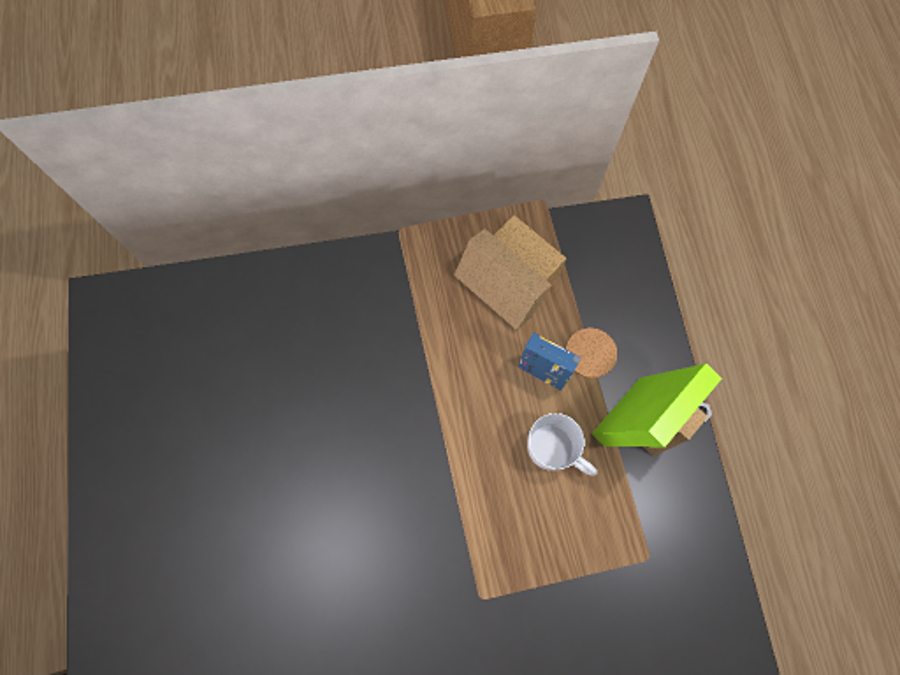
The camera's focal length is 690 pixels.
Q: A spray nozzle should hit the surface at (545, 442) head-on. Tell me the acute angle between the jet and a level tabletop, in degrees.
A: 90 deg.
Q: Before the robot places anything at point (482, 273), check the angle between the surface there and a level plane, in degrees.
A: 68 deg.
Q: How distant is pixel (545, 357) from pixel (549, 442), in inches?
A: 6.8 inches.
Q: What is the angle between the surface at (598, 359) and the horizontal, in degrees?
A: 0 deg.
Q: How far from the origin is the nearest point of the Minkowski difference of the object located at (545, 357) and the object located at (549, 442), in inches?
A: 2.3 inches.
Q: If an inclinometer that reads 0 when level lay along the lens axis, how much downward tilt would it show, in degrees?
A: 73 deg.
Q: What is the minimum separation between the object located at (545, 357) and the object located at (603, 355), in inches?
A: 0.6 inches.
